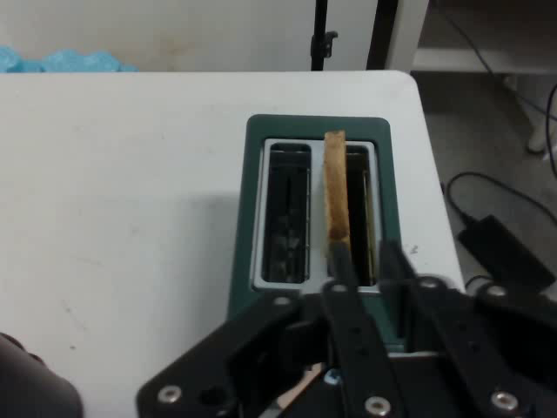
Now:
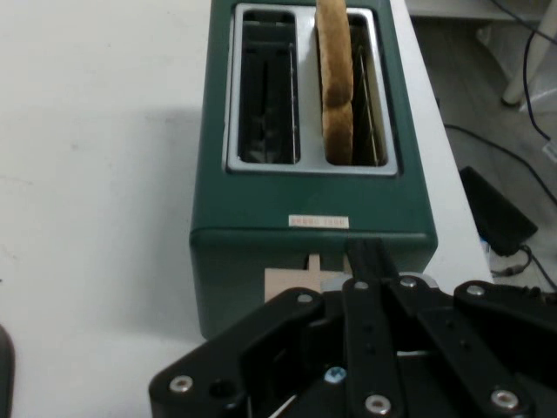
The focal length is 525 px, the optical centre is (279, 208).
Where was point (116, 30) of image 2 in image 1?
[167, 121]
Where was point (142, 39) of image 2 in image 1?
[188, 129]
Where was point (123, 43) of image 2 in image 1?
[172, 133]
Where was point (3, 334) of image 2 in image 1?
[75, 394]
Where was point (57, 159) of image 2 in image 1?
[117, 240]
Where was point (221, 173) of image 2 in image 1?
[248, 289]
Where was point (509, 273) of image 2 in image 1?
hidden
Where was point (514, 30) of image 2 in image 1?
[538, 82]
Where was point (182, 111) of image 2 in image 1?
[222, 196]
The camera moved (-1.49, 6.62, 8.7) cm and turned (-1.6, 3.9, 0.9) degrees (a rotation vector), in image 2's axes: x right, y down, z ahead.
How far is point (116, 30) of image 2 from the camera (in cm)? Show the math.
In image 1: (167, 121)
Lens distortion: small
Without the rotation = (167, 121) rotated by (1.6, -3.9, -0.9) degrees = (127, 106)
Parallax in y = 106 - 30 = 76 px
Pixels from centre = 106 - 208 = -102 px
Depth = (focal length × move down - pixels from centre × move ahead) / parallax = (525 × 6.62 - (-102) × 8.7) / 76 = (3475.5 - (-887.4)) / 76 = 4362.9 / 76 = 57.4 cm
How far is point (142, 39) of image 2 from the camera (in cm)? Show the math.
In image 1: (188, 129)
Lens distortion: small
Without the rotation = (188, 129) rotated by (1.6, -3.9, -0.9) degrees = (149, 114)
Parallax in y = 114 - 39 = 75 px
Pixels from centre = 114 - 208 = -94 px
Depth = (focal length × move down - pixels from centre × move ahead) / parallax = (525 × 6.62 - (-94) × 8.7) / 75 = (3475.5 - (-817.8)) / 75 = 4293.3 / 75 = 57.2 cm
